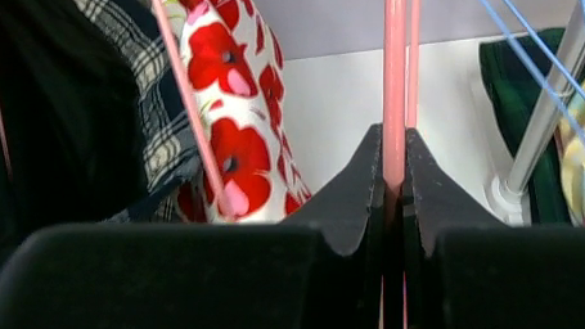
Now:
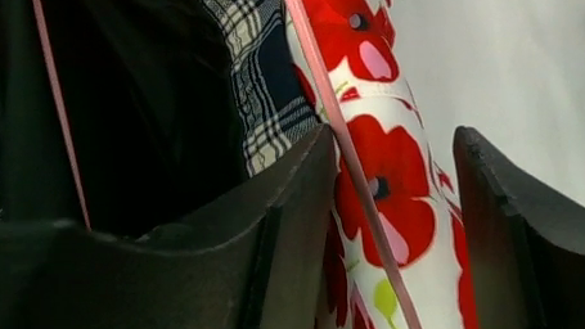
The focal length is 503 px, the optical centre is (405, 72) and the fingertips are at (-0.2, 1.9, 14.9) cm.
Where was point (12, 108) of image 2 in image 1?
out of view
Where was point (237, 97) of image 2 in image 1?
[141, 118]
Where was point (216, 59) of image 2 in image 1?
[127, 94]
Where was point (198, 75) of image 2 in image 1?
[112, 106]
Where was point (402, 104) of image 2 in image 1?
[257, 115]
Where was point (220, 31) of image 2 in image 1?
[132, 72]
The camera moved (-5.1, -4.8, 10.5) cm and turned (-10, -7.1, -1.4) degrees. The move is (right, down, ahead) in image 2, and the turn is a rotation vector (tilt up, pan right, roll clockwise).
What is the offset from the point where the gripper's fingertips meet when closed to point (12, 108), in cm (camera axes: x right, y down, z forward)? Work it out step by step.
Match in image 1: out of view, so can't triangulate
Estimated depth: about 22.1 cm
Right of the camera: about -17.5 cm
Down from the camera: about 1.6 cm
Offset = (right, down, depth) - fingertips = (-17.5, 1.6, 22.1) - (-0.2, 1.9, 14.9) = (-17.3, -0.3, 7.2) cm
Is that point where the fingertips would close? no
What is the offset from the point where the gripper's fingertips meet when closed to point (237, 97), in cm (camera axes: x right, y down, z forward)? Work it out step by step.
Match in image 1: (141, 118)
Lens distortion: small
Without the rotation = (141, 118) rotated by (10, 7.1, 1.4) degrees = (216, 24)
Parallax in y = 24 - 97 = -73 px
Pixels from centre = 24 - 72 = -48 px
Depth = (focal length * move down - pixels from centre * move ahead) / parallax = (503 * (-4.8) - (-48) * 10.5) / (-73) = (-2414.4 - (-504)) / (-73) = -1910.4 / (-73) = 26.2 cm
Right of the camera = (x - centre x) * depth / focal length = (237 - 405) * 26.2 / 503 = -8.8 cm
Down from the camera = (y - centre y) * depth / focal length = (97 - 72) * 26.2 / 503 = 1.3 cm
Offset = (right, down, depth) - fingertips = (-8.8, 1.3, 26.2) - (-0.2, 1.9, 14.9) = (-8.6, -0.6, 11.3) cm
Is that point where the fingertips would close? no
